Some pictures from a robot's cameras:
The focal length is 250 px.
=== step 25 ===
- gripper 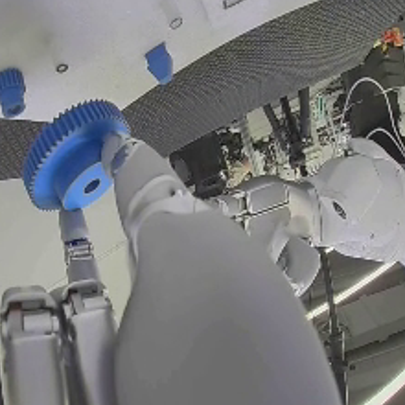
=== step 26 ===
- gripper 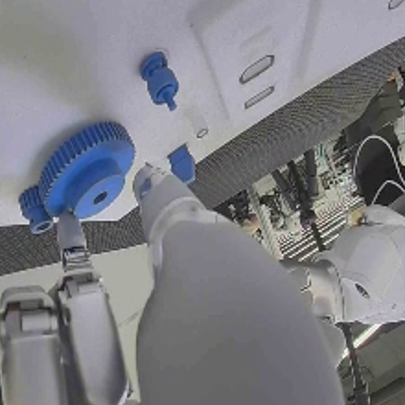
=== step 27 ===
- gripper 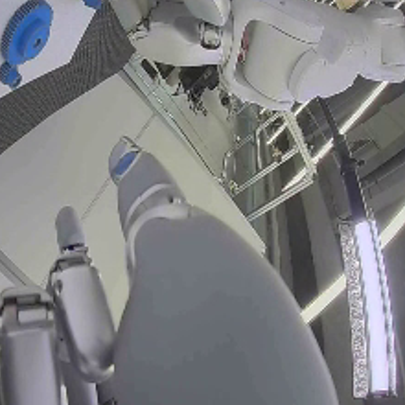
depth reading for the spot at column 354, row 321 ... 58 centimetres
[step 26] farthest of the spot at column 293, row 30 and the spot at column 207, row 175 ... the spot at column 207, row 175
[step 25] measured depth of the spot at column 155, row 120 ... 41 centimetres
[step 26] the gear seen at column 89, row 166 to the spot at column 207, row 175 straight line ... 25 centimetres
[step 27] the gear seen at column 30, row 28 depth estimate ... 19 centimetres
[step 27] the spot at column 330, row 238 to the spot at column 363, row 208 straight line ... 238 centimetres
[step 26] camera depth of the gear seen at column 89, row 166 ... 13 centimetres
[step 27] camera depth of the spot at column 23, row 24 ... 18 centimetres
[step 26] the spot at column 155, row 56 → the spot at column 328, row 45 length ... 14 centimetres
